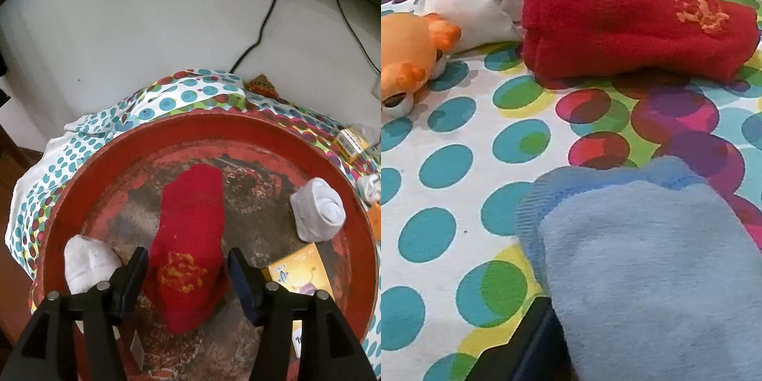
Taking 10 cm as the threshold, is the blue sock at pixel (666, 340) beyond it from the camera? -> No.
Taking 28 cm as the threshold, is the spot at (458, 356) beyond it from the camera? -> No.
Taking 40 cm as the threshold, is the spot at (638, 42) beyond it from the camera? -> No.
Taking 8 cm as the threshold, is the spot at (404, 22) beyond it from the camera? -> Yes.
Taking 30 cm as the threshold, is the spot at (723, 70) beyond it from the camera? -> No.
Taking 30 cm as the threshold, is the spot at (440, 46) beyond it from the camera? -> No.
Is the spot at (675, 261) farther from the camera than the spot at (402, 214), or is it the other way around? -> The spot at (402, 214).
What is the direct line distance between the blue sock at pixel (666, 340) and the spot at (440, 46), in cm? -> Approx. 17.3 cm.
